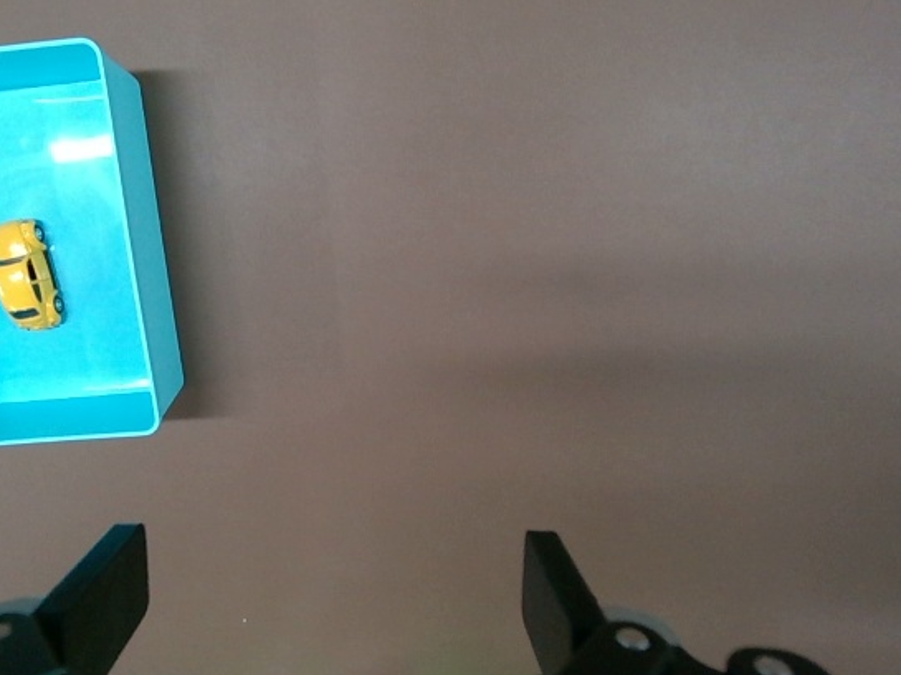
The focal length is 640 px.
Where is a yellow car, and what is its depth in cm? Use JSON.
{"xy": [25, 280], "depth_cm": 58.5}
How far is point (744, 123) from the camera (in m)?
0.58
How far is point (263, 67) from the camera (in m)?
0.58
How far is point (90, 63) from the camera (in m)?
0.53
